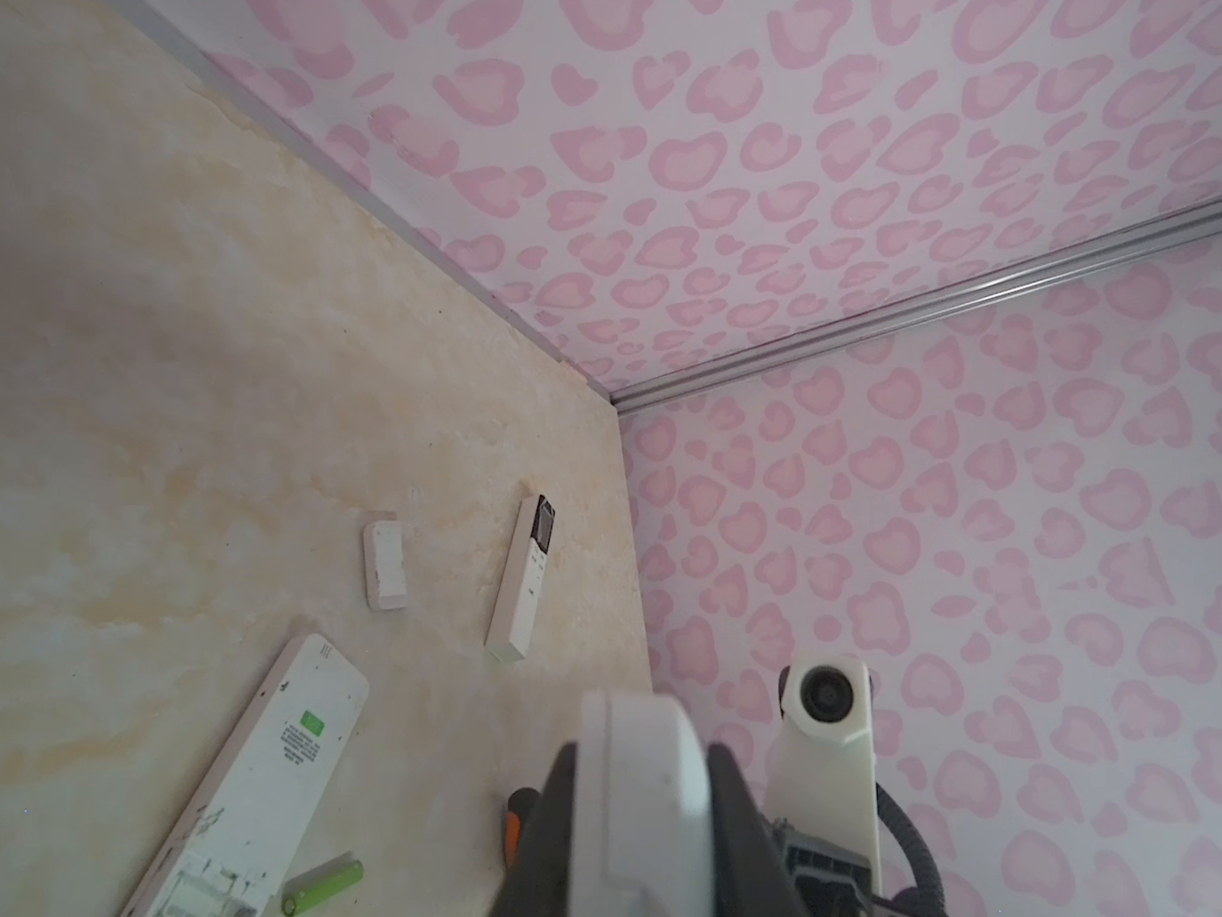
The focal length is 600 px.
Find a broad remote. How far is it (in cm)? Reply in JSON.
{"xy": [253, 792], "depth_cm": 28.2}
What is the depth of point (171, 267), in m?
0.320
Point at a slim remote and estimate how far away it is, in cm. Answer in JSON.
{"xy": [520, 578], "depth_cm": 52.9}
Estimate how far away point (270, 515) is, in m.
0.341
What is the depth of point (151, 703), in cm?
26.6
